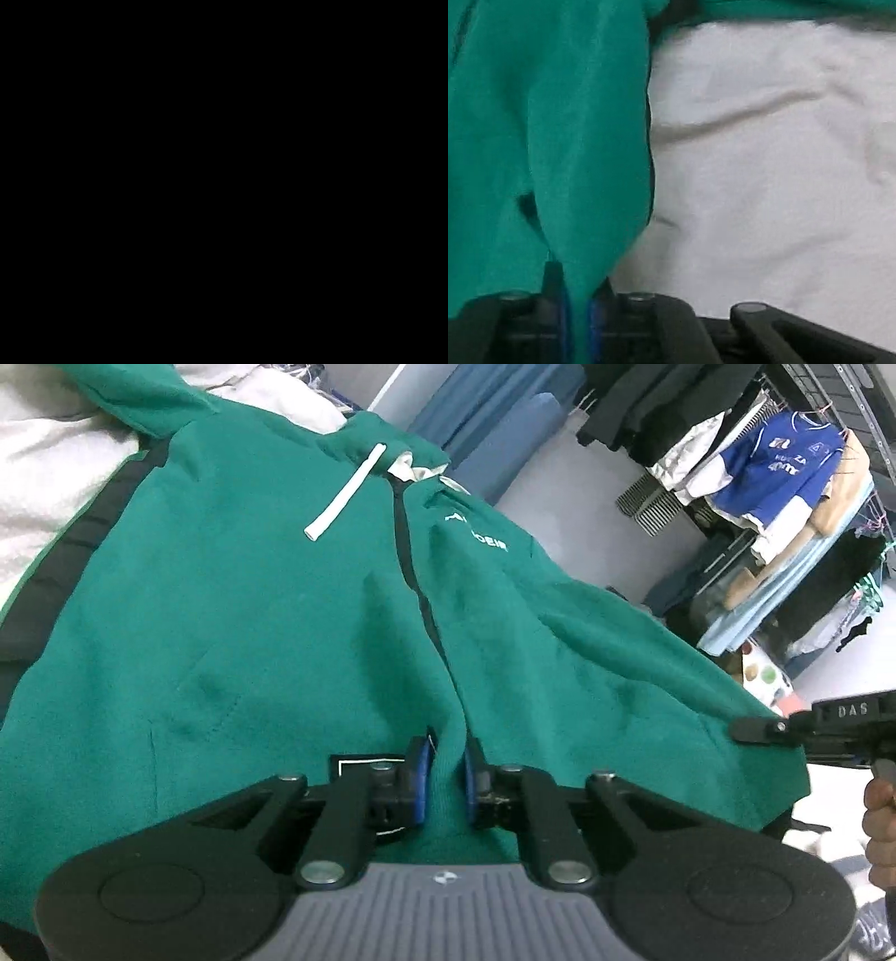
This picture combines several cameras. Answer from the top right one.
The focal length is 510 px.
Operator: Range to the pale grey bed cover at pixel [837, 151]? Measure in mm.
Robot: 330
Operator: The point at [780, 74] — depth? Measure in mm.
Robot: 363
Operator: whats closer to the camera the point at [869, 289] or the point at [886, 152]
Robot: point at [869, 289]
